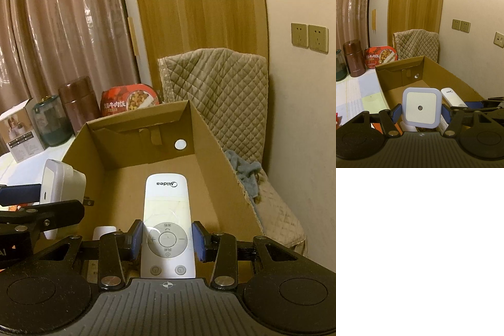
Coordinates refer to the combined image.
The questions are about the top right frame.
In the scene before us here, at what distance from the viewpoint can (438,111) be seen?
0.430 feet

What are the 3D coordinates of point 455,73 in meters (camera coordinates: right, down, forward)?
(0.329, -0.093, 0.855)

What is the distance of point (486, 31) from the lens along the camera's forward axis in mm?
490

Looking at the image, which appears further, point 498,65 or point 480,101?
point 498,65

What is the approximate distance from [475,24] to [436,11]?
358 millimetres

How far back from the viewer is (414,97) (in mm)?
143

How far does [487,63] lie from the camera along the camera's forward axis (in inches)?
22.74

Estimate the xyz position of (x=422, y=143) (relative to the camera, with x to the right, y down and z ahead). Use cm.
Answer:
(0.2, 3.7, 5.2)

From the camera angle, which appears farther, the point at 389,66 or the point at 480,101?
the point at 389,66

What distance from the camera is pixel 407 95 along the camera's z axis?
14.5cm

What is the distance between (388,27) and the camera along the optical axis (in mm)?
531

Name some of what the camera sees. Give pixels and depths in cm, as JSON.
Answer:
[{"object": "square white night light", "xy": [421, 108], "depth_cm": 13.8}]

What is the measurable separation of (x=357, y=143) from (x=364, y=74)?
52.5cm

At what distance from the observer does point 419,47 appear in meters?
0.708

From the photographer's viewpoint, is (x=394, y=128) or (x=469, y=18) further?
(x=469, y=18)

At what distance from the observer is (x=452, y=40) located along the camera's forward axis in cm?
75.2

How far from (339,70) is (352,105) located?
247 mm

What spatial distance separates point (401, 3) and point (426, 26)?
30.7 centimetres
